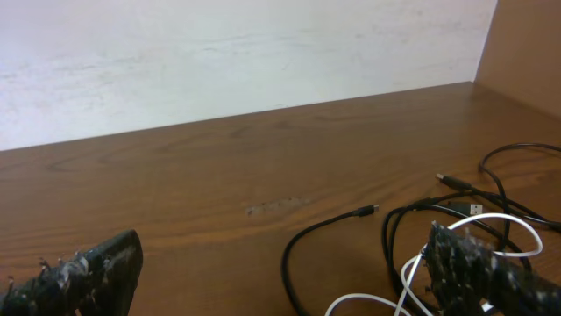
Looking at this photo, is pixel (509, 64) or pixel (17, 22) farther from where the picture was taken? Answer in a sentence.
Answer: That would be pixel (509, 64).
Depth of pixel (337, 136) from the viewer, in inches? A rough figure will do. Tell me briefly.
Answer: Somewhere near 20 inches.
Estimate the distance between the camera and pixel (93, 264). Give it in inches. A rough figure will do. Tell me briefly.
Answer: 3 inches.
